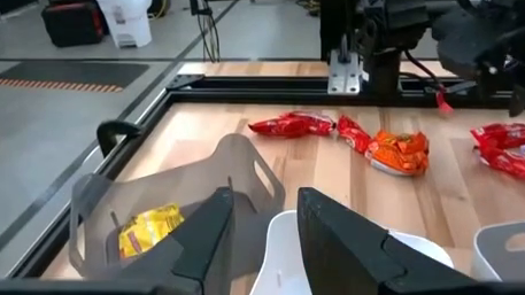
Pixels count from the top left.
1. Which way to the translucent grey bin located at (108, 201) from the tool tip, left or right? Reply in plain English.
The answer is left.
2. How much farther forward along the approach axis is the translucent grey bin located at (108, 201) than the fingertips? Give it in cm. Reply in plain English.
I'd say 27.3 centimetres.
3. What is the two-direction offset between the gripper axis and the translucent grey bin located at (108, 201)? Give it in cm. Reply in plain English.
Shift 15.2 centimetres to the left and 15.6 centimetres down.
